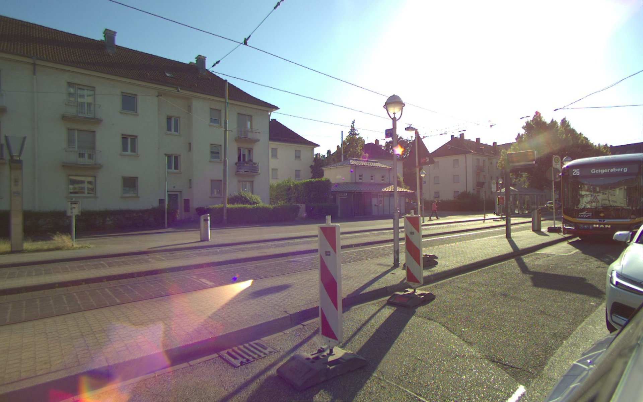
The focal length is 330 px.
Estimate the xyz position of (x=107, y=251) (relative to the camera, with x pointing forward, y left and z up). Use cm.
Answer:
(1055, 667, -167)

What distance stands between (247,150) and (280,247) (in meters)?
23.9

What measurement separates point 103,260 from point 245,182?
20506mm

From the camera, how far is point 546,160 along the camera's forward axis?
4679 centimetres

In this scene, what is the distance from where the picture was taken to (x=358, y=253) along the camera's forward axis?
32.6 feet

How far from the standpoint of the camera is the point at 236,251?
10.9m

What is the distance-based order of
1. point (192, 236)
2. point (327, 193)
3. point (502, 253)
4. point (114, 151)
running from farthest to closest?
point (327, 193)
point (114, 151)
point (192, 236)
point (502, 253)

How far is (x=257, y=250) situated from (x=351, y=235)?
624cm

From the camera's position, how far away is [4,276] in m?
7.55

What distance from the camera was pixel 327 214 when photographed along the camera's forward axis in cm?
3058

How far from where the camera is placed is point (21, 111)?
19.9 m

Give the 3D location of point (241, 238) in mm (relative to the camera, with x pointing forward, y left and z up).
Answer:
(14134, 3223, -1684)

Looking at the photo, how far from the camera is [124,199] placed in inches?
920

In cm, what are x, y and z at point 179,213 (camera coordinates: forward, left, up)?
(2664, 1103, -124)

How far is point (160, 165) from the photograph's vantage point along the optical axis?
2553 cm

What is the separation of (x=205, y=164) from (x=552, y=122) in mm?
50118

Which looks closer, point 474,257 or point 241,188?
point 474,257

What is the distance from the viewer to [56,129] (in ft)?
68.7

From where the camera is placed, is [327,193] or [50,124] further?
[327,193]

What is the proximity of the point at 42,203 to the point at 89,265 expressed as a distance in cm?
1603

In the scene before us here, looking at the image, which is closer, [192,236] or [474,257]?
[474,257]

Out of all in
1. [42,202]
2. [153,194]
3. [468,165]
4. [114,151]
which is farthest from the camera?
[468,165]

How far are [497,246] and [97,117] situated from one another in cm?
2449
